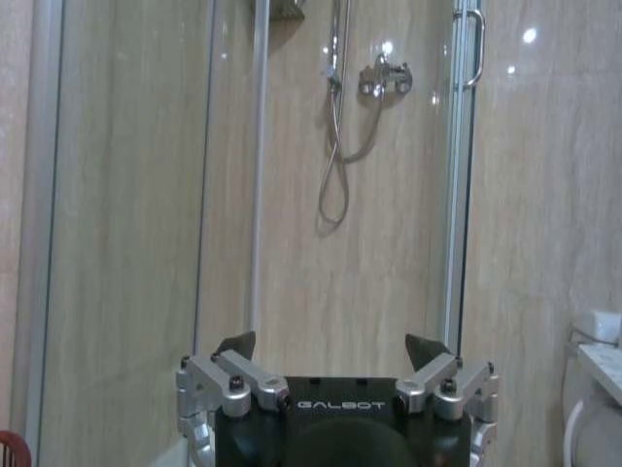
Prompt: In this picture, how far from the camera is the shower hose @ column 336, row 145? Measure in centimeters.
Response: 127.2

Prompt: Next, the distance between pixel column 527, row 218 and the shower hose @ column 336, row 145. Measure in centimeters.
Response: 70.8

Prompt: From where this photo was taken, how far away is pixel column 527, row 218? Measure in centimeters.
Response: 109.0

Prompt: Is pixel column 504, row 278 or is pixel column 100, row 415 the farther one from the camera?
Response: pixel column 504, row 278

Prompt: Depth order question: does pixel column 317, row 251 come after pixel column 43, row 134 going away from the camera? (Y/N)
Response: Y

